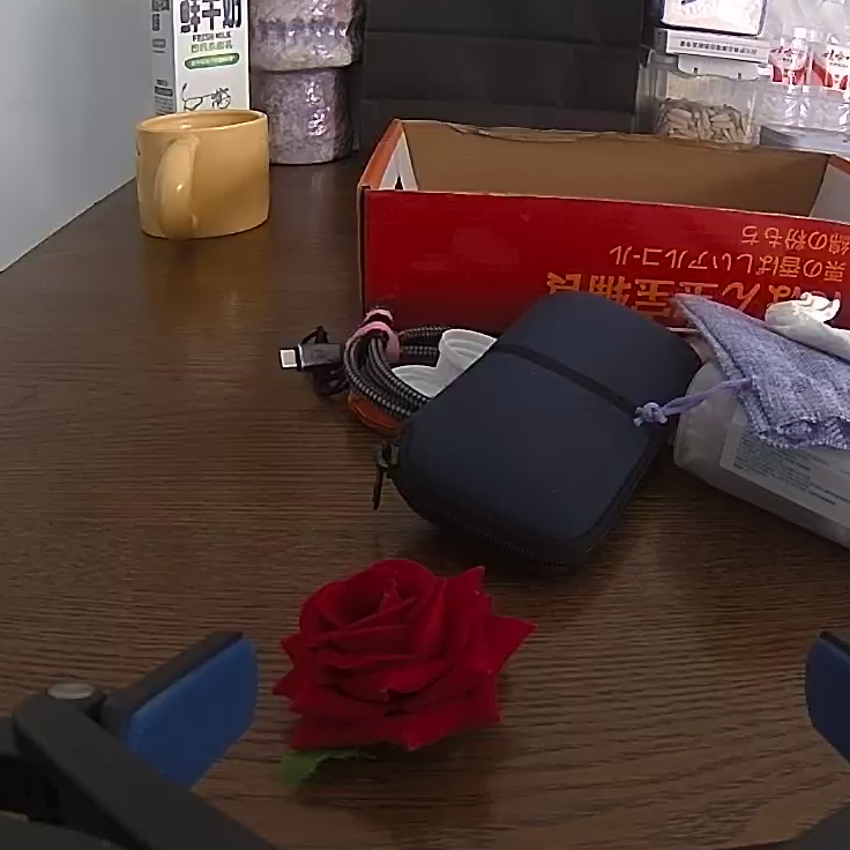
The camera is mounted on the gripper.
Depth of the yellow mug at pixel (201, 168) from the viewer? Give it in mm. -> 523 mm
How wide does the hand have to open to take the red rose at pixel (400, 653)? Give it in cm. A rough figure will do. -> 5 cm
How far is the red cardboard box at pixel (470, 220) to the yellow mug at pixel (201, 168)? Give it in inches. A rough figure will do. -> 10 in
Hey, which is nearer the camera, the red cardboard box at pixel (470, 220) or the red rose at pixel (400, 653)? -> The red rose
